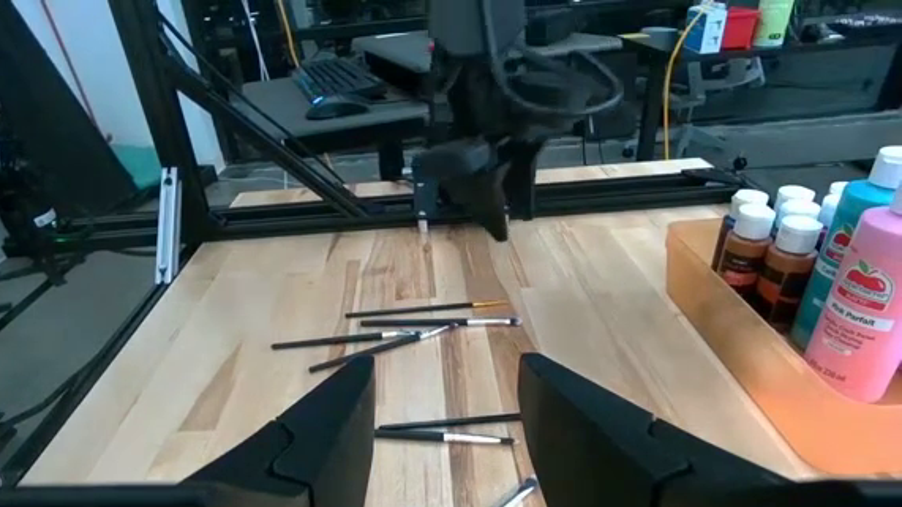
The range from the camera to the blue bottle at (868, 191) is 13.9 in.
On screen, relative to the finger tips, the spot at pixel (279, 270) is higher.
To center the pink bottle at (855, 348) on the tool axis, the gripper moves 11.6 in right and 4.2 in down.
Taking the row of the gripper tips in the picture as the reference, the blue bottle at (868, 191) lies above it.
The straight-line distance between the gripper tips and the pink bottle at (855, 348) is 15.0 in.
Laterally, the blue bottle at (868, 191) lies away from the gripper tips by 12.2 in right.
